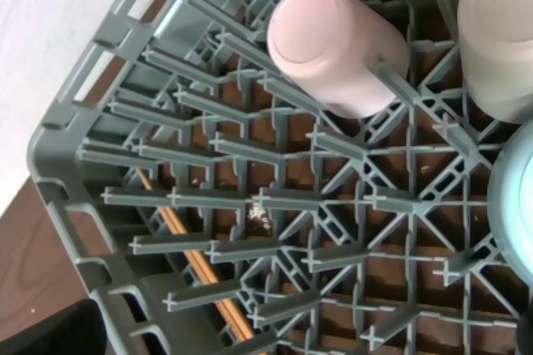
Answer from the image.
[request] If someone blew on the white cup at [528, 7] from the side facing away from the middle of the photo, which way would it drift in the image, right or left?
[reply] left
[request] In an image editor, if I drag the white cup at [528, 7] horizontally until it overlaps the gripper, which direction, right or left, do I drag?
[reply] left
